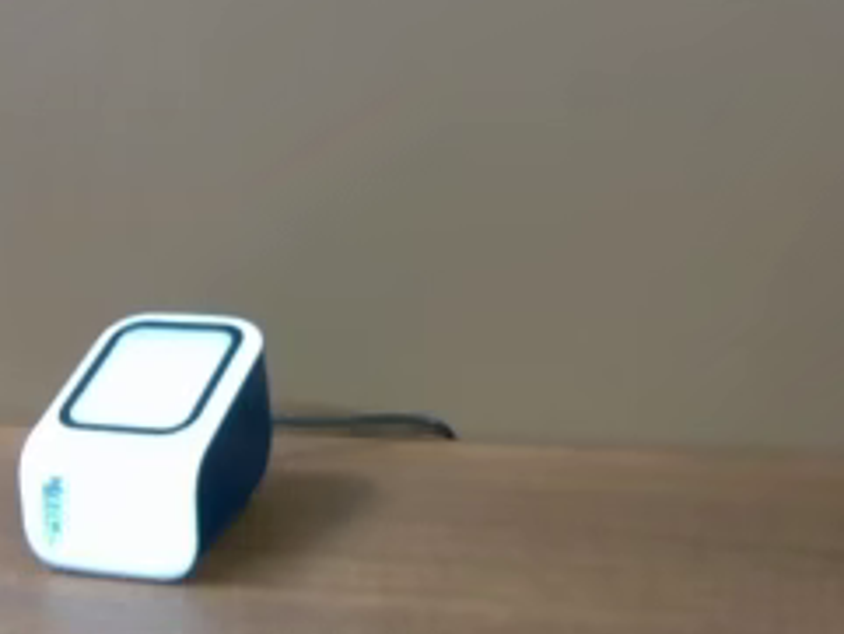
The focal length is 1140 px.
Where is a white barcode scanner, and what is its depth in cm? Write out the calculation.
Location: (148, 443)
Endpoints: (31, 440), (269, 452)
Apparent size = √((269 - 31)² + (452 - 440)²) = 238 px
Actual size ≈ 11.0 cm
Depth = focal length · actual size / apparent size = 1140 · 11.0 / 238 = 52.7 cm
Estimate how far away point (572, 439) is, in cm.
63.5
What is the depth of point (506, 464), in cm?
61.0
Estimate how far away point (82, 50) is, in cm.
58.5
